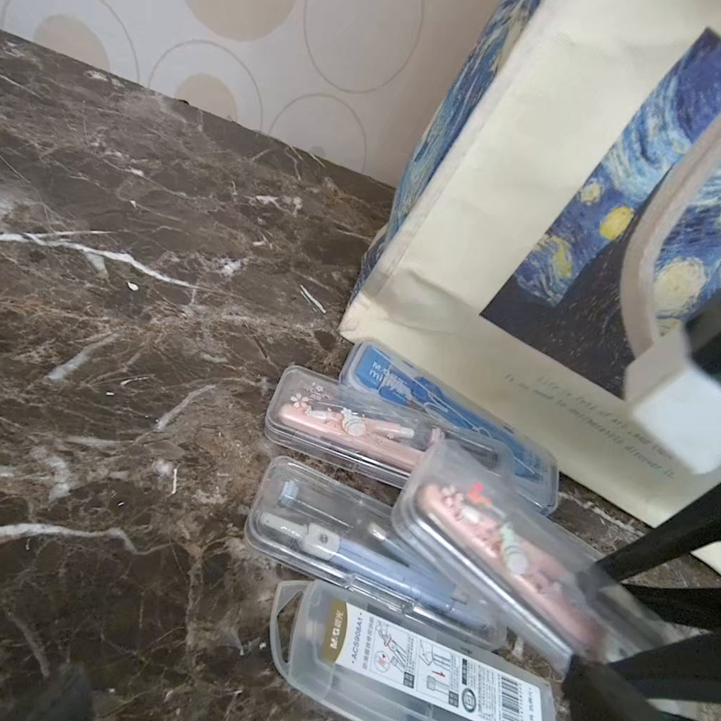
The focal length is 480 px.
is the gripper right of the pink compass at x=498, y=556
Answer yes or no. no
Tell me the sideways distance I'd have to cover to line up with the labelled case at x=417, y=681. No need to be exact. right by 4 centimetres
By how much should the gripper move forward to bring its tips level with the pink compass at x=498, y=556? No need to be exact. roughly 8 centimetres
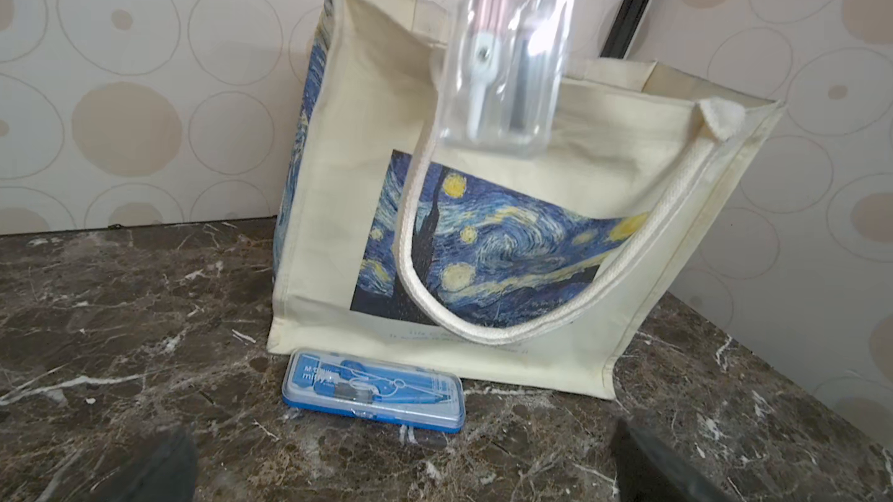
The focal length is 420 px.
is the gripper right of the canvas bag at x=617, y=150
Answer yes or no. no
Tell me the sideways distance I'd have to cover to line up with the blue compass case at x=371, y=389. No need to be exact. left by 3 centimetres
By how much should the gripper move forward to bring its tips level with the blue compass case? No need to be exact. roughly 19 centimetres
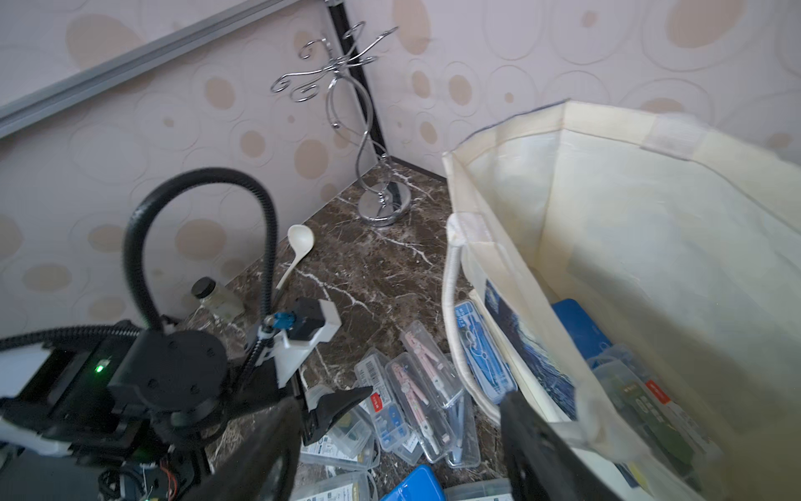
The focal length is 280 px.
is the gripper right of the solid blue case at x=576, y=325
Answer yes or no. no
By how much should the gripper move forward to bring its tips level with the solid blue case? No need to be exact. roughly 26 centimetres
